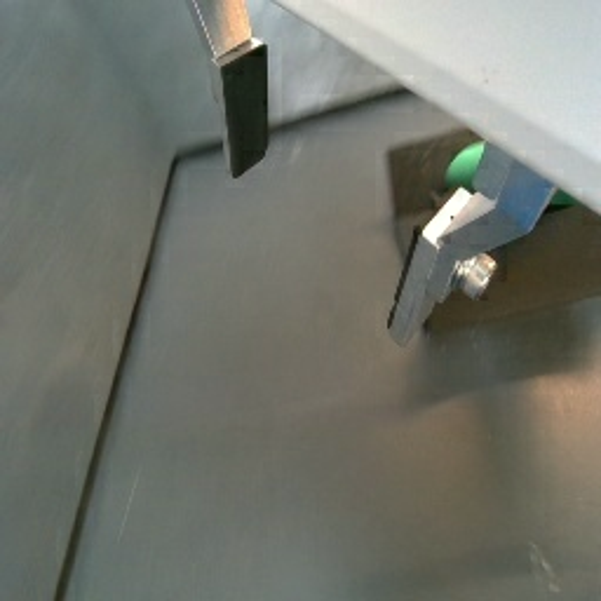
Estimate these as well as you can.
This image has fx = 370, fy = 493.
distance from the surface at (127, 390) to the surface at (374, 280) is roughly 181 mm
The surface at (574, 468) has a depth from the camera of 172 mm.
The camera is separated from the surface at (367, 181) by 316 mm.
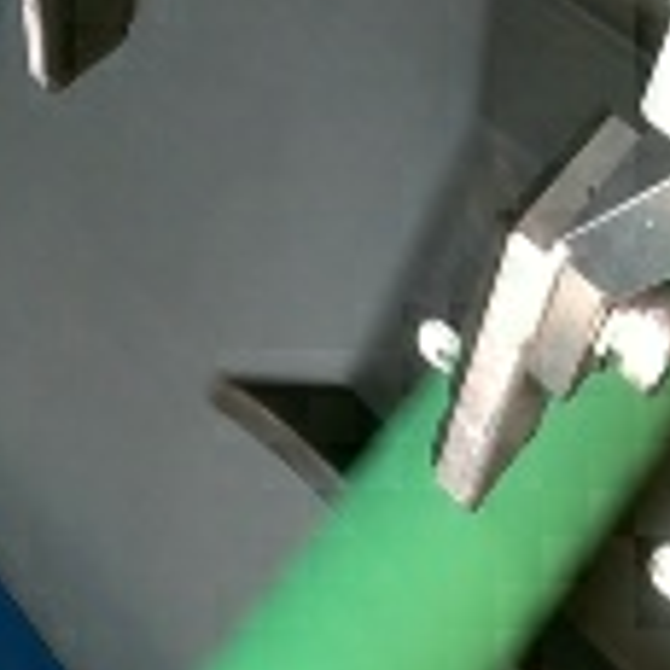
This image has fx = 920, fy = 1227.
distance from the surface at (247, 585) to the surface at (67, 358) is roughly 101 mm
The surface at (247, 585) has a depth from the camera of 303 mm.
The camera is separated from the surface at (201, 166) by 318 mm.
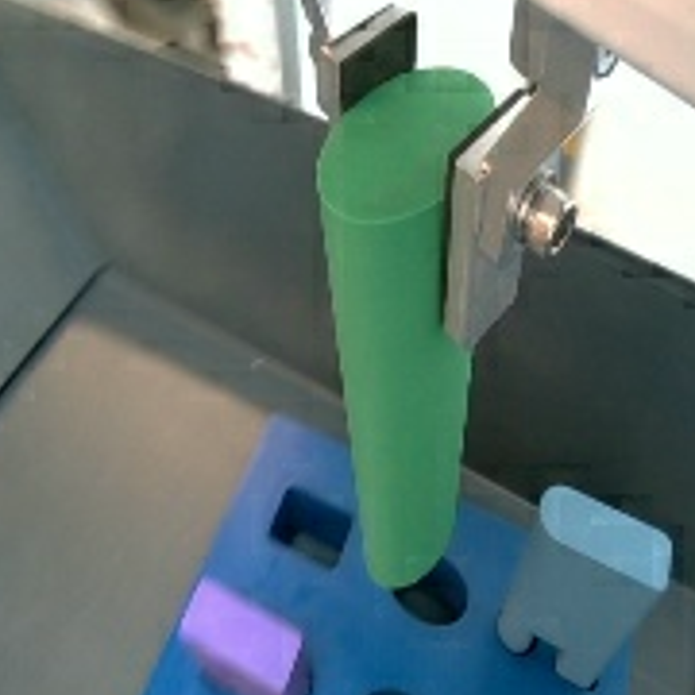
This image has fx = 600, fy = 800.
distance from the surface at (299, 407) to the surface at (102, 314) is roughly 173 mm
The surface at (102, 314) has a depth from the camera of 493 mm.
The camera is separated from the surface at (83, 538) by 403 mm.
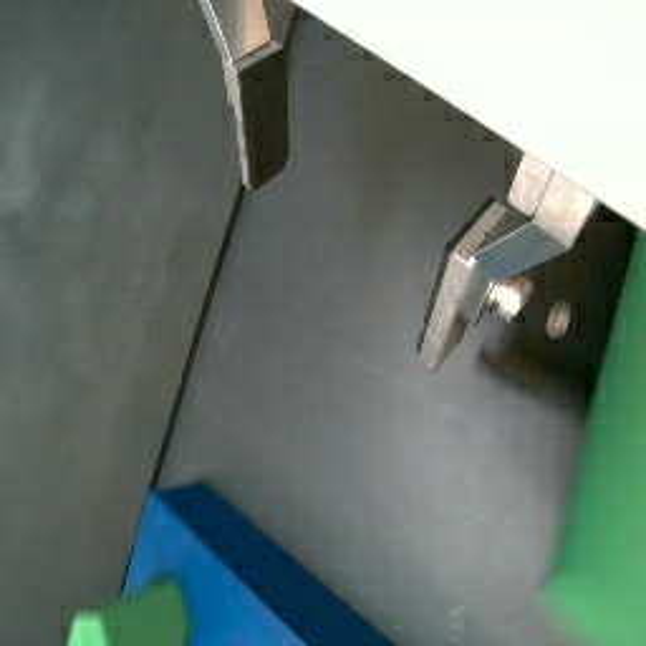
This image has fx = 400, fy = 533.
distance from the surface at (117, 510) to the surface at (167, 122) is roughly 234 mm
The surface at (556, 521) has a depth from the camera of 197 mm.
The camera is separated from the surface at (117, 510) by 320 mm.
